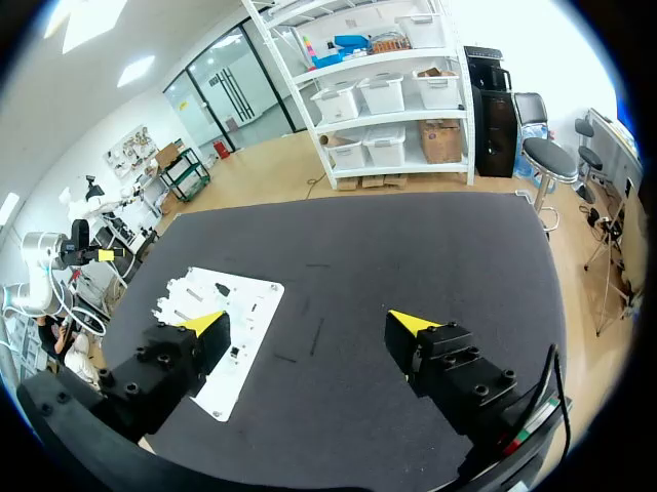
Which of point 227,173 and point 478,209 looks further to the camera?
point 227,173

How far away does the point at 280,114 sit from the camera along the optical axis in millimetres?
2826

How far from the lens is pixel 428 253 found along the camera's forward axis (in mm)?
302

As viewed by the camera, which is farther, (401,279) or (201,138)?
(201,138)

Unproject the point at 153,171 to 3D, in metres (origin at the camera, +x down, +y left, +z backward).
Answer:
(-1.081, 2.582, -2.604)

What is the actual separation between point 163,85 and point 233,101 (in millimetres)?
1578

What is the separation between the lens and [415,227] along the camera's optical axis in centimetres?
34.4

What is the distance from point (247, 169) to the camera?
8.747 ft

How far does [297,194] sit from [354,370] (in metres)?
1.69

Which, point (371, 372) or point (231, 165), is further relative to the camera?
point (231, 165)

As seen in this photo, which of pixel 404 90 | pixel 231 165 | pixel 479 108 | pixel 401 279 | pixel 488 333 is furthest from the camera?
pixel 231 165

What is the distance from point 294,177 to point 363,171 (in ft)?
2.60

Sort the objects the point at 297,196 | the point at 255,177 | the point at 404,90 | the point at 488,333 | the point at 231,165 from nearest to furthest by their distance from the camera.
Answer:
the point at 488,333 → the point at 404,90 → the point at 297,196 → the point at 255,177 → the point at 231,165

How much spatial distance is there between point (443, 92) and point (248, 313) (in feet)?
4.42

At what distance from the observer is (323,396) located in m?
0.22

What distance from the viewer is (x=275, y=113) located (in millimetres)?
2820

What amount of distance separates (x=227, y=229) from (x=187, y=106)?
3764 mm

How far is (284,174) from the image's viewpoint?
2145mm

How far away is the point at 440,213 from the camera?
1.118 ft

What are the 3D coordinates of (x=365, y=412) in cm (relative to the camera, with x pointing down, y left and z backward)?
(20.3, -5.8, -19.0)

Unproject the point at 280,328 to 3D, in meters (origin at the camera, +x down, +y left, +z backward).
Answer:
(0.136, 0.055, -0.310)

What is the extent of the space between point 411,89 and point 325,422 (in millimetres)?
1648

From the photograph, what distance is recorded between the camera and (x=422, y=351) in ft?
0.23
